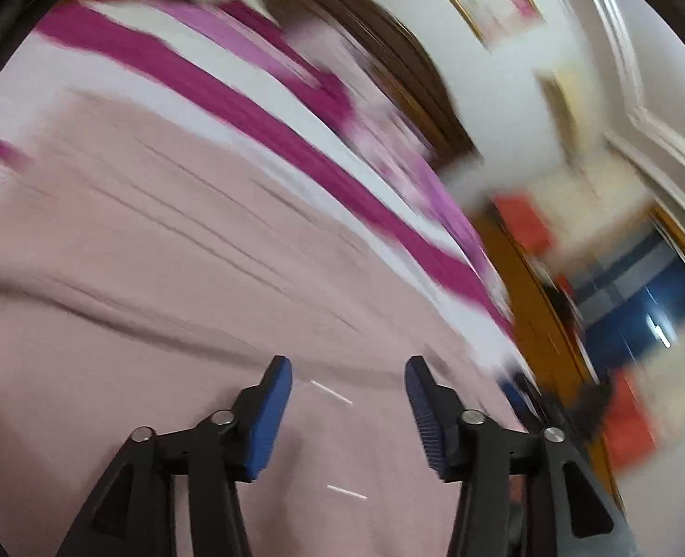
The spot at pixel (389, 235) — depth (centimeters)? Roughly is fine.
47

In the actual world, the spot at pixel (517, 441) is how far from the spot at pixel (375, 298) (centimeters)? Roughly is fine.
26

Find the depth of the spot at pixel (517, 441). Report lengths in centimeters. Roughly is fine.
6

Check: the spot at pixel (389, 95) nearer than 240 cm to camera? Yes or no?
yes

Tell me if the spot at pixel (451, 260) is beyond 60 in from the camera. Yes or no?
no

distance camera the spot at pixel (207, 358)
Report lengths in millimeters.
136

